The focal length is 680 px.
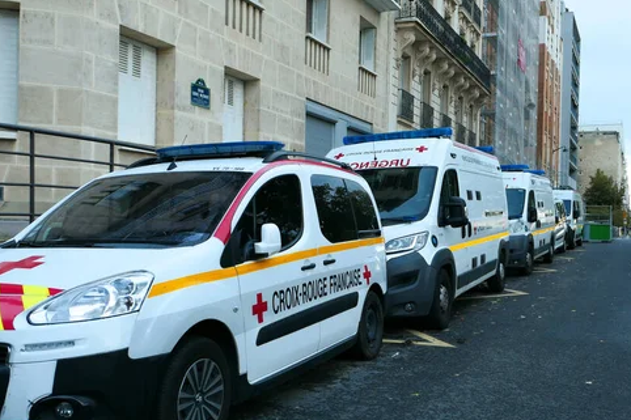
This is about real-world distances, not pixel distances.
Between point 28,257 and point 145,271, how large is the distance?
35.5 inches

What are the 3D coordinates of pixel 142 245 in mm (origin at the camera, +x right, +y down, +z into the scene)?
(-1004, 206, 3983)

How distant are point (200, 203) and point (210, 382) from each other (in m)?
1.16

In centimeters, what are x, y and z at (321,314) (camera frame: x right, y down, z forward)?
(4, 79, 512)

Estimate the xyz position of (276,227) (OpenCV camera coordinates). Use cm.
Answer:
(-25, 11, 440)

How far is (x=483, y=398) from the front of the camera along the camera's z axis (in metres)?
5.13

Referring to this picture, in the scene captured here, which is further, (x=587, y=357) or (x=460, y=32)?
(x=460, y=32)

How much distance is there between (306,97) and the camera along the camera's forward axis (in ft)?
53.6

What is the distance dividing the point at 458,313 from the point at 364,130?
11.2m

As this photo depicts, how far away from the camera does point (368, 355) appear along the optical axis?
6.33 meters

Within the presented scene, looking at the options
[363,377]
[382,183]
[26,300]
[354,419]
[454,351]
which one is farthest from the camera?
[382,183]

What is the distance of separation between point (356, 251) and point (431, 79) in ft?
70.5

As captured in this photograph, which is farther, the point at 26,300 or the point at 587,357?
the point at 587,357

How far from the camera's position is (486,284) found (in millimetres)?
12223

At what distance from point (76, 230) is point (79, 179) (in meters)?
6.20

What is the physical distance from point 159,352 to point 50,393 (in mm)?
528

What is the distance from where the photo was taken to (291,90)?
15.6 m

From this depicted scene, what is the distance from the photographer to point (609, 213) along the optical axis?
3891cm

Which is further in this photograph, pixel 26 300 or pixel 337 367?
pixel 337 367

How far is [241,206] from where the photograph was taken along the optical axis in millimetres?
4331

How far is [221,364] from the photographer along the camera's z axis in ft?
12.9

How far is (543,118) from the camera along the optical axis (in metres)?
65.1

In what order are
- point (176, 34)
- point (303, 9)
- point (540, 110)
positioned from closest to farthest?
point (176, 34), point (303, 9), point (540, 110)
